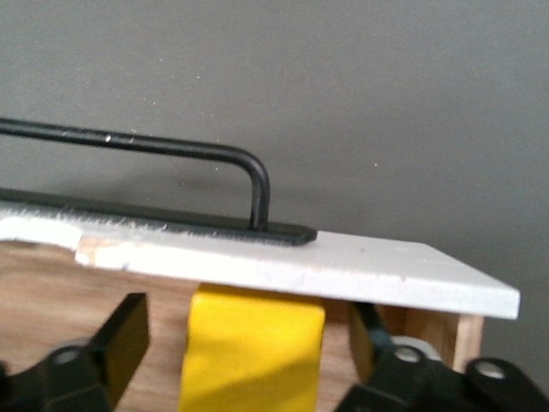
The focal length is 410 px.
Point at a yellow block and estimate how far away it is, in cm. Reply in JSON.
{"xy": [250, 367], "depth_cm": 14.6}
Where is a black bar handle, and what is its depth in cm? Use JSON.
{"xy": [237, 156], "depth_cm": 16.0}
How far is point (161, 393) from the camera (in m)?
0.19
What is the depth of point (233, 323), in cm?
14.5
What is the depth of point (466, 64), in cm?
31.5
